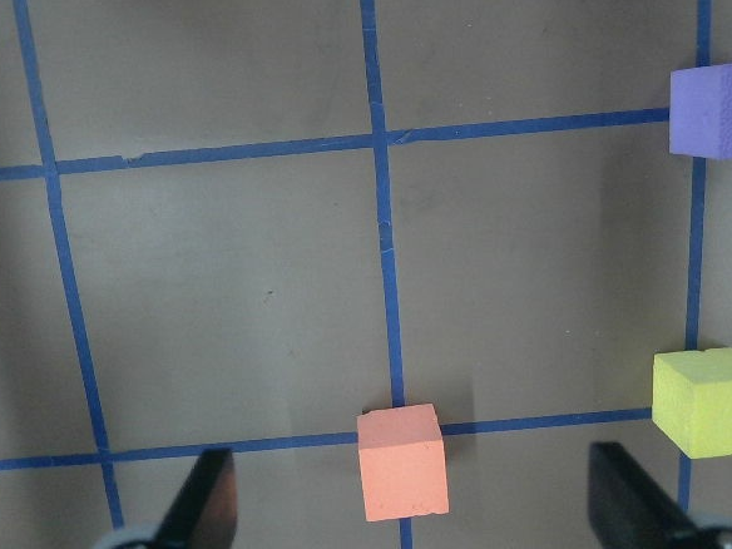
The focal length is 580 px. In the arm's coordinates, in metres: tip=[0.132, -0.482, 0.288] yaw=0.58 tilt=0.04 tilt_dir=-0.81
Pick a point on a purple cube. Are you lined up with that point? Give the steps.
Purple cube: pixel (717, 100)
Where the gripper would land: (378, 266)
Offset right in the picture ≈ 0.215 m
Offset up in the picture ≈ 0.113 m
Picture right, in the arm's axes = (cos(yaw), sin(yaw)) = (cos(0.58), sin(0.58)) = (0.836, 0.548)
Picture up, in the arm's axes = (-sin(yaw), cos(yaw)) = (-0.548, 0.836)
Move = offset right × picture right + offset up × picture up = 0.215 × (0.836, 0.548) + 0.113 × (-0.548, 0.836) = (0.118, 0.212) m
New position = tip + move = (0.132, -0.482) + (0.118, 0.212) = (0.250, -0.270) m
Length of the move = √(0.118² + 0.212²) = 0.243 m
Lined up (within 0.02 m)? 0.243 ≥ 0.02, so no
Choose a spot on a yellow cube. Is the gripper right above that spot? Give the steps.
Yellow cube: pixel (706, 391)
Where the gripper would land: (378, 266)
Offset right in the picture ≈ 0.228 m
Offset up in the picture ≈ -0.086 m
Picture right, in the arm's axes = (cos(yaw), sin(yaw)) = (cos(0.58), sin(0.58)) = (0.836, 0.548)
Picture up, in the arm's axes = (-sin(yaw), cos(yaw)) = (-0.548, 0.836)
Move = offset right × picture right + offset up × picture up = 0.228 × (0.836, 0.548) + (-0.086) × (-0.548, 0.836) = (0.238, 0.053) m
New position = tip + move = (0.132, -0.482) + (0.238, 0.053) = (0.370, -0.429) m
Length of the move = √(0.238² + 0.053²) = 0.244 m
Lined up (within 0.02 m)? 0.244 ≥ 0.02, so no
